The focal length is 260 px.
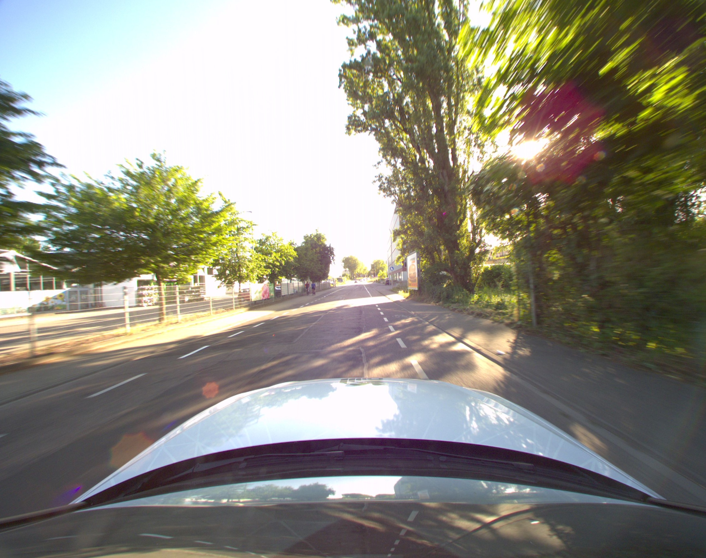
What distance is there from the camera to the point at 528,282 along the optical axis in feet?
22.4

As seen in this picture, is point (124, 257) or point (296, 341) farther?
point (124, 257)

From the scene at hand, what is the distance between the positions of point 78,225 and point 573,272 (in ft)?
44.6

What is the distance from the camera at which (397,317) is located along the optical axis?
11.0 m

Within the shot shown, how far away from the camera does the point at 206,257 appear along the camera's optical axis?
11206 mm

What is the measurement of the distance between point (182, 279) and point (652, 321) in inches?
620

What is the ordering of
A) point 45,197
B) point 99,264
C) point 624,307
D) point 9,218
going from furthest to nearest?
point 99,264 > point 45,197 > point 9,218 > point 624,307

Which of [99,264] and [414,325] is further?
[99,264]

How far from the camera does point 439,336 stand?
716 cm

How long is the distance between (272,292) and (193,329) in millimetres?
13123

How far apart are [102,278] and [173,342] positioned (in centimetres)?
428

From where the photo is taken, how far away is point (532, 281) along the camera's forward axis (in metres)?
6.52

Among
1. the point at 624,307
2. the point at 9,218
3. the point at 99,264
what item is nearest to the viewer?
the point at 624,307

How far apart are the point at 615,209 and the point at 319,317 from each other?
978 centimetres

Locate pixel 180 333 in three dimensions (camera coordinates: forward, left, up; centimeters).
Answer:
(992, 664, -208)

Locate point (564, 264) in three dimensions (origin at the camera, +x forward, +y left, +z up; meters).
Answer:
(5.71, -4.46, 0.28)

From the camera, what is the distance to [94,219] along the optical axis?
28.1 ft

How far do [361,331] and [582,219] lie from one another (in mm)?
5941

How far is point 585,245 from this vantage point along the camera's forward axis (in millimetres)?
5977

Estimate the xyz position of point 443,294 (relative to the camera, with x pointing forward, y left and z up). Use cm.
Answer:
(1477, -478, -92)

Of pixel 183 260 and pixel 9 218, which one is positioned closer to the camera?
pixel 9 218

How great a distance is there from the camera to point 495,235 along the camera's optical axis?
754 cm

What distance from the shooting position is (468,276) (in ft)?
65.9
